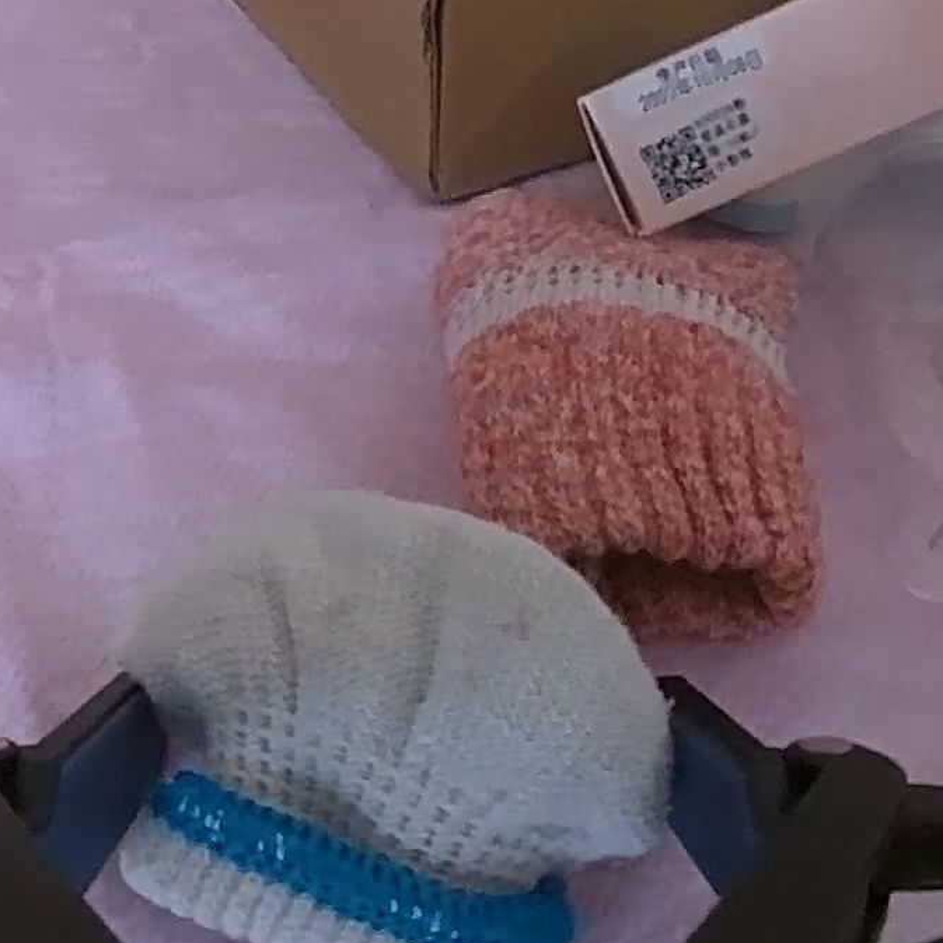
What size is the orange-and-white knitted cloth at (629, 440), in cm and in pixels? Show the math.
Actual size ≈ 7.3 cm
Opposite edges: (608, 224), (650, 637)
Apparent size = √((650 − 608)² + (637 − 224)²) = 415 px
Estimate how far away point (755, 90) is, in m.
0.170
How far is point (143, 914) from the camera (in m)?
0.138
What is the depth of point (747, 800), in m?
0.101
